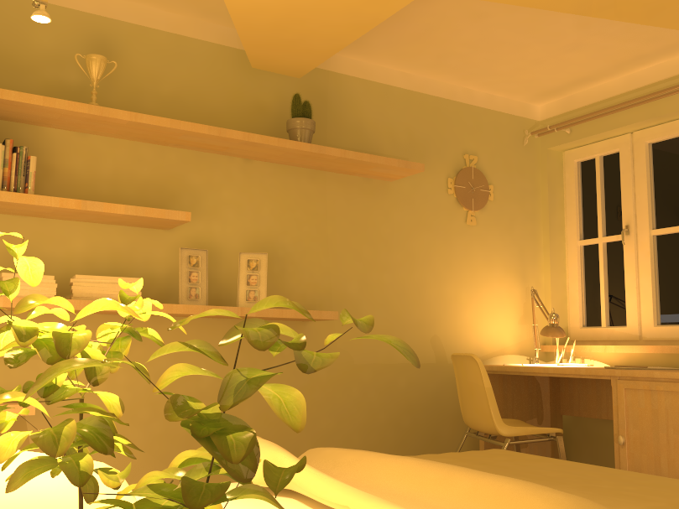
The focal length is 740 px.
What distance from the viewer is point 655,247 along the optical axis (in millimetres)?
4245

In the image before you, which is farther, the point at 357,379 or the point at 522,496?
the point at 357,379

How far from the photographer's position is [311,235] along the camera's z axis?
12.7ft

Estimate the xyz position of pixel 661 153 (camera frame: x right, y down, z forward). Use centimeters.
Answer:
(185, -58, 426)

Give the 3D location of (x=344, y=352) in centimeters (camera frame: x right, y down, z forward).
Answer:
(3, 51, 391)

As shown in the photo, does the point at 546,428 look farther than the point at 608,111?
No

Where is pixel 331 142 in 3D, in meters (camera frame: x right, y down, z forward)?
(-0.05, -0.60, 4.00)

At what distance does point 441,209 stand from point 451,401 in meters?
1.11

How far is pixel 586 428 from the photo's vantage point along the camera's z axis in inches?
172

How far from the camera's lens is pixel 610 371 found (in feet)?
11.2

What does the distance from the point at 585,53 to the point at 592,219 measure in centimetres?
111

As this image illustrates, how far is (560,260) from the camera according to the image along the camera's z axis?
4.76 m

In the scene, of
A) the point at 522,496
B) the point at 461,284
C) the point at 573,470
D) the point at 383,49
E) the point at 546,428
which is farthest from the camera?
the point at 461,284

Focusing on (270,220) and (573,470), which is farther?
(270,220)

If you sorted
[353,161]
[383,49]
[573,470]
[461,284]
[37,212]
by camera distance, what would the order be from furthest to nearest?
[461,284], [383,49], [353,161], [37,212], [573,470]

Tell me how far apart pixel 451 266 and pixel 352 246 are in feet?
2.25

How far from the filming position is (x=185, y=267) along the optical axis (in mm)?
3337

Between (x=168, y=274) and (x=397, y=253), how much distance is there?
4.34 feet

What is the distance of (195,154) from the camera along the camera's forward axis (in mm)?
3579

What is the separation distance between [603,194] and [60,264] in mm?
3175

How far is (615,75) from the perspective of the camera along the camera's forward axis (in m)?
4.33

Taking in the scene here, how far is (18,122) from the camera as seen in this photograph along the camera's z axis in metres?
3.16

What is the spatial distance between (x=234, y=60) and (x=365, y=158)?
2.71 feet
